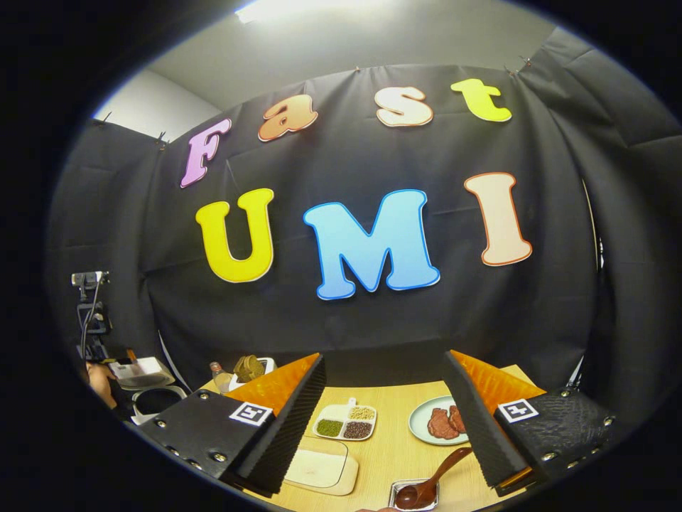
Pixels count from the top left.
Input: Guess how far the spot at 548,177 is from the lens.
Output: 451 millimeters
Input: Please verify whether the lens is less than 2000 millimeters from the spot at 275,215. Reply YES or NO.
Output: YES
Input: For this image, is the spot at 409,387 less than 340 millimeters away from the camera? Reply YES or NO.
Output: NO
